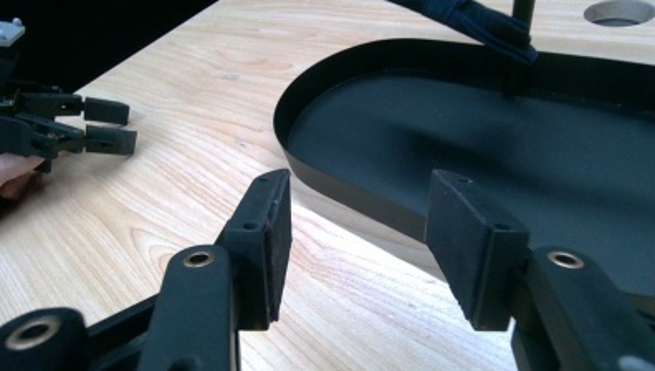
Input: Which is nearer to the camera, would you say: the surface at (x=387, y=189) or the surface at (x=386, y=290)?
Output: the surface at (x=386, y=290)
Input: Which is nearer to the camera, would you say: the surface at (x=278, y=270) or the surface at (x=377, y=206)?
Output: the surface at (x=278, y=270)
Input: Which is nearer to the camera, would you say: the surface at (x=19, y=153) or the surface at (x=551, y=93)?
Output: the surface at (x=551, y=93)
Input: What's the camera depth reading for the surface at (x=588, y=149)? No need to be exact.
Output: 21 centimetres
